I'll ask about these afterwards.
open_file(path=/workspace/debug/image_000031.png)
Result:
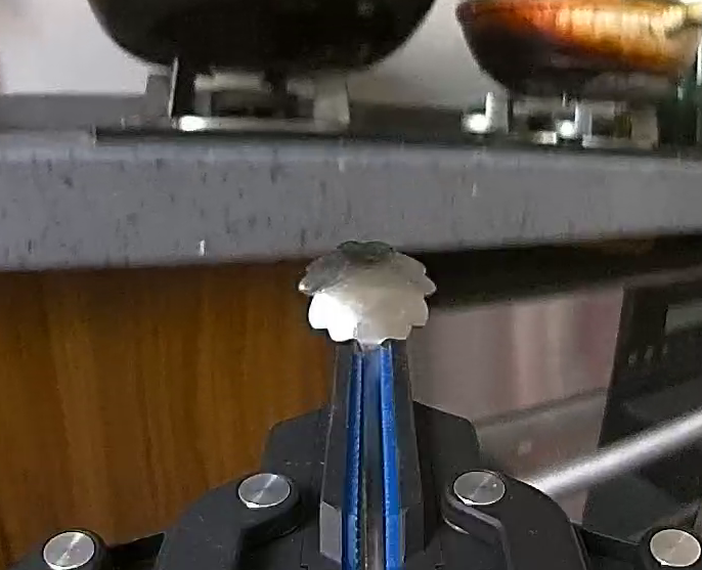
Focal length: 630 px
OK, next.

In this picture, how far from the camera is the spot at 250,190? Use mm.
around 247 mm
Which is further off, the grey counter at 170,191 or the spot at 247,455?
the spot at 247,455
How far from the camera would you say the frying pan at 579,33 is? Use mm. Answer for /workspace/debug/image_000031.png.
around 592 mm
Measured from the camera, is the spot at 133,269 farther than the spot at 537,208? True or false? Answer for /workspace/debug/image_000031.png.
false
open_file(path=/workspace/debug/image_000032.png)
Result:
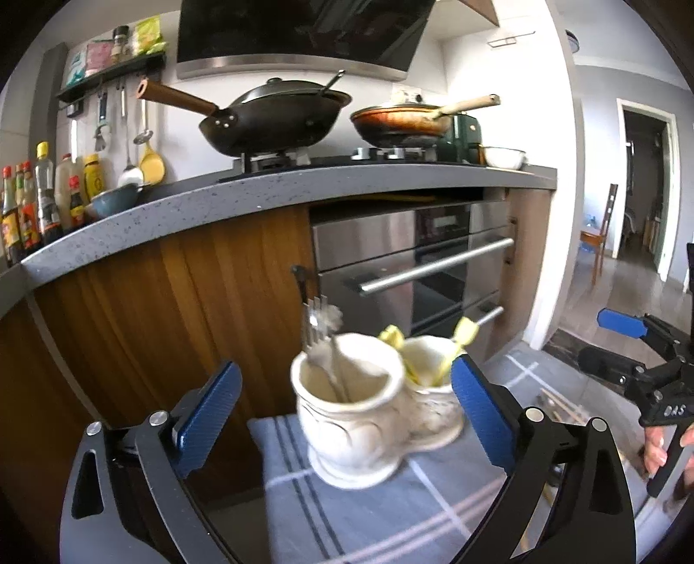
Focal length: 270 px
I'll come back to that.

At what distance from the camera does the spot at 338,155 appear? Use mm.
around 937 mm
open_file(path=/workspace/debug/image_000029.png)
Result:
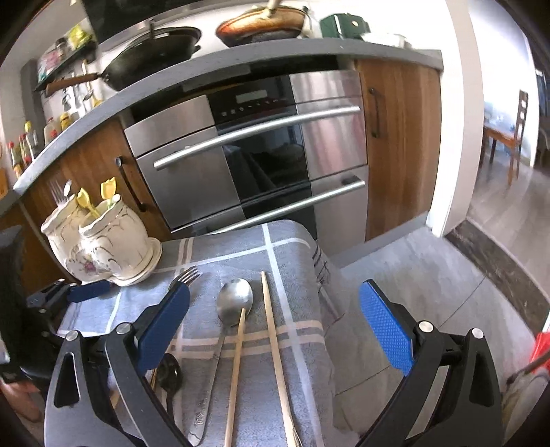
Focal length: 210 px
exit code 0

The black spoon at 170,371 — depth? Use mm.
around 143 mm
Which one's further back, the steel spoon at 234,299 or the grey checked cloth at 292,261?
the grey checked cloth
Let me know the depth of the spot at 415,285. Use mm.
around 663 mm
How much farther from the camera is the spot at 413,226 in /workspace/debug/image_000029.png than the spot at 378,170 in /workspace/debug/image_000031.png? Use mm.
570 mm
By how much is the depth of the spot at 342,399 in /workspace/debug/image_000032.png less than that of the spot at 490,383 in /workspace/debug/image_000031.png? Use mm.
150 mm
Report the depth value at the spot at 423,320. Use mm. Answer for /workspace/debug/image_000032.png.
around 600 mm
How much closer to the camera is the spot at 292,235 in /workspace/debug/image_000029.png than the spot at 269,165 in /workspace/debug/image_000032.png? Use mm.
284 mm
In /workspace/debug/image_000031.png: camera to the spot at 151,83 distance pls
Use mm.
around 610 mm
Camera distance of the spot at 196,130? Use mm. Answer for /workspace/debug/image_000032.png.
around 648 mm
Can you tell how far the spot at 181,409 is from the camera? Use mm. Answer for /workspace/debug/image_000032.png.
around 70 mm
